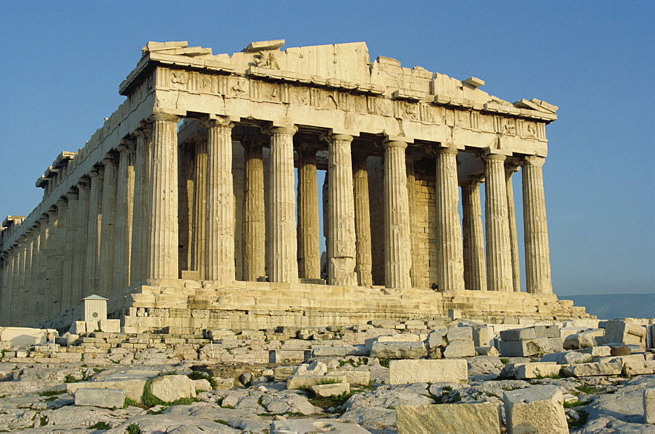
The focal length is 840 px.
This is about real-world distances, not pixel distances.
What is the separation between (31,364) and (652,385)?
14.8m

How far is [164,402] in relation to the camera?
1478 centimetres

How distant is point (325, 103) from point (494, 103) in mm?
9009

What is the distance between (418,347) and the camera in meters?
19.2

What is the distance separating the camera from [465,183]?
46.2 meters

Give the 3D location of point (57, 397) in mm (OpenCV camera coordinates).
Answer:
(-5041, 3369, 15641)

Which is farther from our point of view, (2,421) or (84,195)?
(84,195)

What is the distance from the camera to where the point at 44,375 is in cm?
1900

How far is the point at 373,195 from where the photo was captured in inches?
1791

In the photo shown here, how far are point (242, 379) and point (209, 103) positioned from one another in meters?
18.8

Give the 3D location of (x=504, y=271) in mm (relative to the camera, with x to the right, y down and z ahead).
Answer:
(8271, 2547, 39188)

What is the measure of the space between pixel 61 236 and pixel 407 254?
840 inches

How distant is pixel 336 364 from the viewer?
58.9 ft

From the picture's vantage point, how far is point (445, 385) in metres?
14.9

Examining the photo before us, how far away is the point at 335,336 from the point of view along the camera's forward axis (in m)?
26.3

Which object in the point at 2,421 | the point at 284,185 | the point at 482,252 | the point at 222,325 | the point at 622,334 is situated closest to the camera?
the point at 2,421

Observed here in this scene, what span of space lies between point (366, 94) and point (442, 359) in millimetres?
21463

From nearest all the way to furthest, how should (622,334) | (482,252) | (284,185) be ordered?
1. (622,334)
2. (284,185)
3. (482,252)

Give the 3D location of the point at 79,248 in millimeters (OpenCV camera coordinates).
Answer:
(-12997, 1648, 43844)

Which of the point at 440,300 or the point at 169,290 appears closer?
the point at 169,290

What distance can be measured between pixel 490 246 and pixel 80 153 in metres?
21.9

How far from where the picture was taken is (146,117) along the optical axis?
34.1 meters

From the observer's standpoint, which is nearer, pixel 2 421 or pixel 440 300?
pixel 2 421
